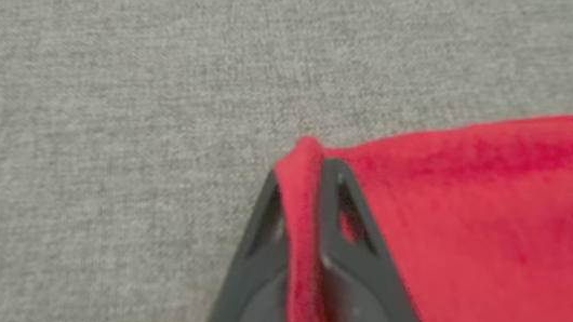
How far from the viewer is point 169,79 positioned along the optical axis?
113 mm

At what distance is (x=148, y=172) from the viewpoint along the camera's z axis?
10.3 cm

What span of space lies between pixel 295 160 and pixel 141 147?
0.031 meters

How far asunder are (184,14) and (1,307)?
0.226 feet

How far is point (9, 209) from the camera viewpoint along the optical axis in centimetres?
10.1

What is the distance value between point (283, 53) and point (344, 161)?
0.033 m

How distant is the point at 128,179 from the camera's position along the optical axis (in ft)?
0.336

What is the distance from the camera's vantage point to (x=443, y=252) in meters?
0.091

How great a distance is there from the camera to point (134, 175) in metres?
0.103

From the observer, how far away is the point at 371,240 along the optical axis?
81mm

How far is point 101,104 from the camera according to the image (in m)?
0.111

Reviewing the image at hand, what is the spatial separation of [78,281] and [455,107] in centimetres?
7.7

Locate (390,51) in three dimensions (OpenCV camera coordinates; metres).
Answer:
(0.023, -0.024, 0.116)

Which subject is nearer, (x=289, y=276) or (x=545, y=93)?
(x=289, y=276)

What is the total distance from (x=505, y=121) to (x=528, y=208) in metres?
0.018

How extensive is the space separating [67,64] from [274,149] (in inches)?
1.96

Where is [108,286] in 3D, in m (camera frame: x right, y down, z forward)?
(-0.029, 0.021, 0.094)

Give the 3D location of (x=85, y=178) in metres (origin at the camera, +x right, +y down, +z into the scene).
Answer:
(-0.037, 0.003, 0.103)

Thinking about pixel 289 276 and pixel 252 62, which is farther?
pixel 252 62

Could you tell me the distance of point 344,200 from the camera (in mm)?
90
